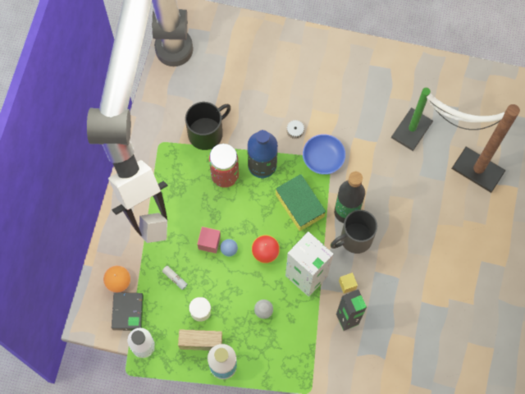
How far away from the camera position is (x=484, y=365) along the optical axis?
2.25 meters

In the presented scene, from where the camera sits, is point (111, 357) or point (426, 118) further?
point (111, 357)

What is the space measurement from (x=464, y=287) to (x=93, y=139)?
91.6cm

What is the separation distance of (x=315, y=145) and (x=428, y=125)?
27.8 centimetres

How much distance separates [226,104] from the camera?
2371mm

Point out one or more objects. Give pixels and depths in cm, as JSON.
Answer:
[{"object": "bottle", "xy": [222, 361], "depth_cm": 211.1}, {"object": "block", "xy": [348, 282], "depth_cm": 227.2}]

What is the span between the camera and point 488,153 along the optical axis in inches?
89.26

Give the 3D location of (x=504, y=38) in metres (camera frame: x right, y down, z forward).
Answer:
(0.848, -0.552, 3.519)

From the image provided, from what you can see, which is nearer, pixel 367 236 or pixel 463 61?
pixel 367 236

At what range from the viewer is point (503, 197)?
2.38m

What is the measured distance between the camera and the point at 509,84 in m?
2.48

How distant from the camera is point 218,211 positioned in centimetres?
236.6

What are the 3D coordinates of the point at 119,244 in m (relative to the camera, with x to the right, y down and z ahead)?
(-0.333, 0.110, 2.339)

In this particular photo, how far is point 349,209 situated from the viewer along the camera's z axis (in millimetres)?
2259

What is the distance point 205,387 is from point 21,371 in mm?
575

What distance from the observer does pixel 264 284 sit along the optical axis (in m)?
2.31

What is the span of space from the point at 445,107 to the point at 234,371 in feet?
2.46

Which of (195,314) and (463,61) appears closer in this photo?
(195,314)
